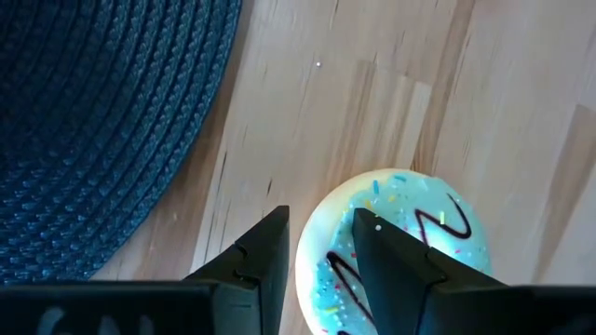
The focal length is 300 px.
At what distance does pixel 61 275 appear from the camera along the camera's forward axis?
108 mm

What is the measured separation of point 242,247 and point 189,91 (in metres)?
0.068

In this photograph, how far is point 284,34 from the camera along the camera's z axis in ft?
0.390

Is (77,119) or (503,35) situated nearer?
(77,119)

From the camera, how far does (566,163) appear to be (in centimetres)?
17.0

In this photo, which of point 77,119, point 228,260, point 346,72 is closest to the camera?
point 228,260

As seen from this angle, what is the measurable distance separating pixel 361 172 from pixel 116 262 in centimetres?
10.6

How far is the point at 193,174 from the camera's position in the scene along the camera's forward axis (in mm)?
117

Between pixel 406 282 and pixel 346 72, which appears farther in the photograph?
pixel 346 72

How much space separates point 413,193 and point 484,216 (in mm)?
73

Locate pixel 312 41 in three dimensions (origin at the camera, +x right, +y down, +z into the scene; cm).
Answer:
(0.5, -5.3, 12.2)

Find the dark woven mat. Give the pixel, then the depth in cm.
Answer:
(102, 121), 10.5 cm

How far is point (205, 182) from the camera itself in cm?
11.9

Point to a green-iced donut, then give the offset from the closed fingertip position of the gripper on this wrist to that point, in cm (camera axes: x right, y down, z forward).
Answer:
(434, 207), offset (4.1, -0.5, 0.5)

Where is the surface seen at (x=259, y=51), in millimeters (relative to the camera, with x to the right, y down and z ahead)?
(-16, -47, 117)

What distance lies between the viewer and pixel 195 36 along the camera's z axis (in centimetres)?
10.9

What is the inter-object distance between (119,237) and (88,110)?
0.047 metres

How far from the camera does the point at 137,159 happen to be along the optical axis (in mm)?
109

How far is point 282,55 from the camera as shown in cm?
12.0
